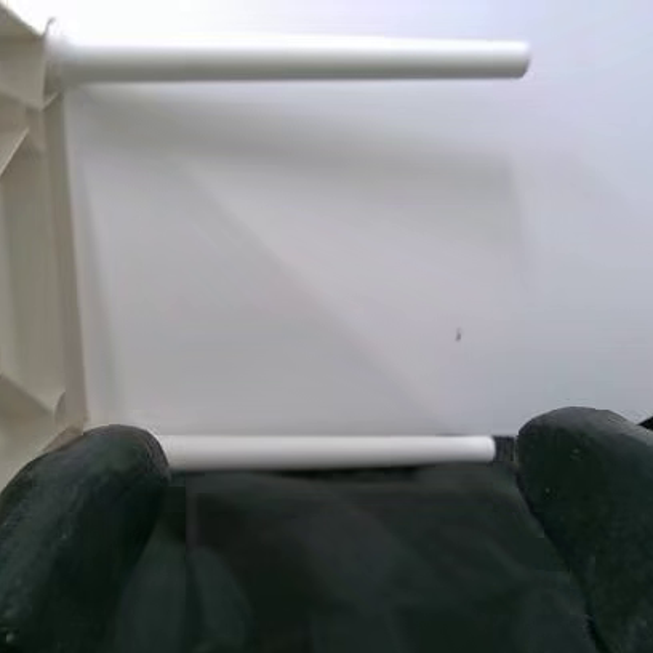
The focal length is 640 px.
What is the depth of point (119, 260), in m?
0.560
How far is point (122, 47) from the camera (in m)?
0.405
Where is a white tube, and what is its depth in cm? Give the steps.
Pixel: (282, 56)
Edges: (51, 60), (528, 65)
Apparent size = √((528 - 51)² + (65 - 60)²) = 477 px
Physical size ≈ 32.3 cm
Depth = focal length × physical size / apparent size = 640 × 32.3 / 477 = 43.3 cm
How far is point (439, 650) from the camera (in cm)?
30.2
